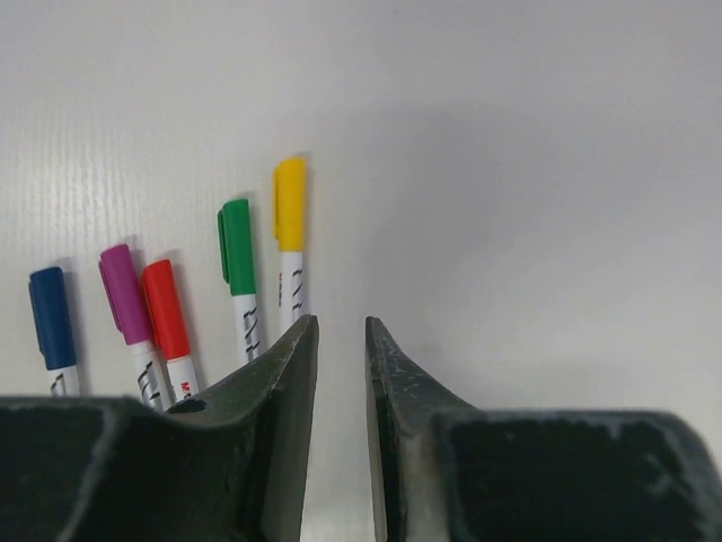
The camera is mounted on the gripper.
[request] Work out how long the green cap at <234, 217> is. [centimeters] Leave out the unit.
[reply] 4.0
[request] Work out how long the yellow cap at <289, 175> is. [centimeters] Leave out the unit.
[reply] 4.1
[request] How wide is the yellow cap at <289, 175>, so I know how far to open the claw (centimeters)? Leave out the unit.
[reply] 1.3
[request] How far apart are the yellow cap at <289, 175> and the pen barrel at <63, 378> in real space, point to point (centimeters)? Leave out the unit.
[reply] 12.6
[request] Say the depth of the green cap at <234, 217>. [centimeters] Leave out the unit.
[reply] 19.0
[request] In this picture, how far from the camera is the pen barrel at <63, 378> (centimeters)? Leave out the unit.
[reply] 18.0
